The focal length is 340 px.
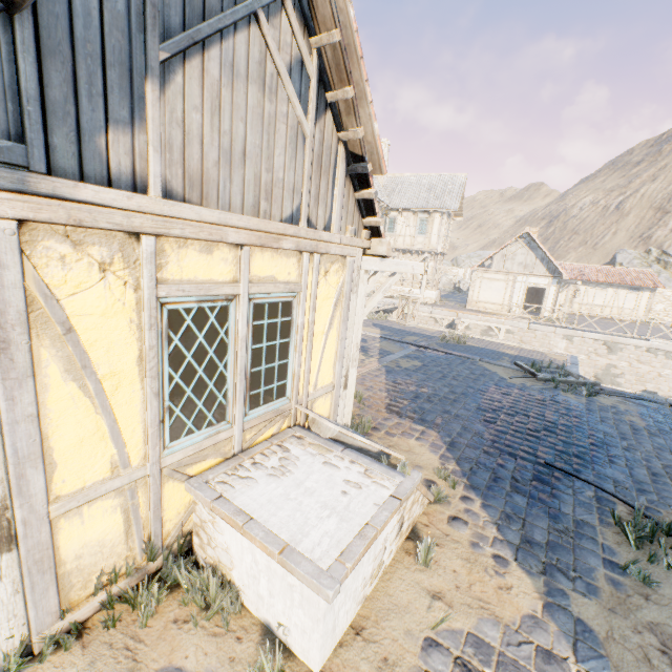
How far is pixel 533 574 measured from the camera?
10.9ft

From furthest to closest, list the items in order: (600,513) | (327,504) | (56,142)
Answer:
(600,513) > (327,504) > (56,142)

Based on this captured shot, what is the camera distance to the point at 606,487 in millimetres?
4863

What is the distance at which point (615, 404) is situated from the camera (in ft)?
27.2

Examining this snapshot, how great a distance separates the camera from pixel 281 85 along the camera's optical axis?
307cm

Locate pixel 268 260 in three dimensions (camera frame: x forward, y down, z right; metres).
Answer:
(3.34, -0.75, -0.67)

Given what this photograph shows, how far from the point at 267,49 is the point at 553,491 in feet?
20.0

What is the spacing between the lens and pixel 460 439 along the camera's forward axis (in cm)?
582

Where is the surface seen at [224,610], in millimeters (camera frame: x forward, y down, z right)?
(2707, 2212, -901)

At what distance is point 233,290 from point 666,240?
72328mm

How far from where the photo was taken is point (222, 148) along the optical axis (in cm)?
272

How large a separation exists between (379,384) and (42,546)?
652 centimetres

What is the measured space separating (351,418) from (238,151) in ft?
13.3

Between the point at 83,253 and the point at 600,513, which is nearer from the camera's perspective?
the point at 83,253

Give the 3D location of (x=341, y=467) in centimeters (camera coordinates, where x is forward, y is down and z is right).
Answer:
(347, 136, 6)

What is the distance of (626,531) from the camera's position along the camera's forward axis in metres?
3.86

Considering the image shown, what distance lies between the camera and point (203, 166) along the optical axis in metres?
2.62

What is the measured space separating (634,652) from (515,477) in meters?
2.25

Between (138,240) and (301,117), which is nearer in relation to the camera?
(138,240)

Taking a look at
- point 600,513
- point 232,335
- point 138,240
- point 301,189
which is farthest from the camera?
point 600,513

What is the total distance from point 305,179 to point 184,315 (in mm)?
1908

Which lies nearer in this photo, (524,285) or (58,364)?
(58,364)

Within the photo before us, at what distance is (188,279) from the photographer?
8.83ft
